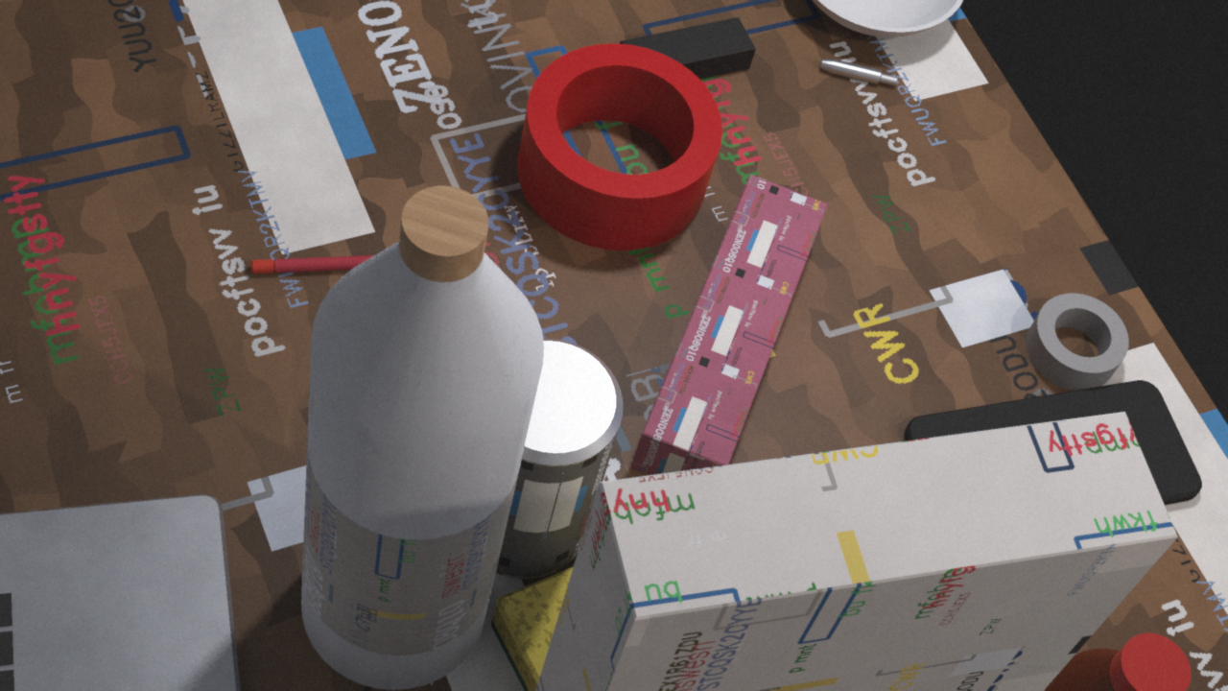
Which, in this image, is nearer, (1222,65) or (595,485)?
(595,485)

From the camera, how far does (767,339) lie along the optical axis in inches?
38.90

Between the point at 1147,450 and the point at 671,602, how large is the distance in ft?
1.61

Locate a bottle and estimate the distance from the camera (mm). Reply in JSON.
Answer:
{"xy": [414, 446], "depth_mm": 701}

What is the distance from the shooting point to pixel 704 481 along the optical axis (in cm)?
63.7

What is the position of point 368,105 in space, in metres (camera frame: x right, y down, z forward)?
(-0.138, -0.136, 1.077)

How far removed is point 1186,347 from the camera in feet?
6.29

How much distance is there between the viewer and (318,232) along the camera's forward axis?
1025 mm

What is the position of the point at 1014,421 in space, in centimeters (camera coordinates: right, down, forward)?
(21.4, 4.1, 101.8)

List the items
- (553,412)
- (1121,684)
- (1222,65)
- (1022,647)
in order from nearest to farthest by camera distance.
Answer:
(1022,647) → (1121,684) → (553,412) → (1222,65)

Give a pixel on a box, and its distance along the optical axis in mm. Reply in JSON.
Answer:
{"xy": [730, 331], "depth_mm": 987}

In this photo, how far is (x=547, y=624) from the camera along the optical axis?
2.929 feet

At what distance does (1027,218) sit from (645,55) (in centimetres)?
24.3

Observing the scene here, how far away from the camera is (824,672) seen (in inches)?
27.11

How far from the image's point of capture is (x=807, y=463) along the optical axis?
647 mm

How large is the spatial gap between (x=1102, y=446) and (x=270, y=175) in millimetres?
532

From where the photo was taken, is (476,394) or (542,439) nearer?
(476,394)

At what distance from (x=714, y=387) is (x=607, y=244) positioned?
0.12 meters

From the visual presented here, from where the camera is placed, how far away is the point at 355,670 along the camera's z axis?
34.67 inches
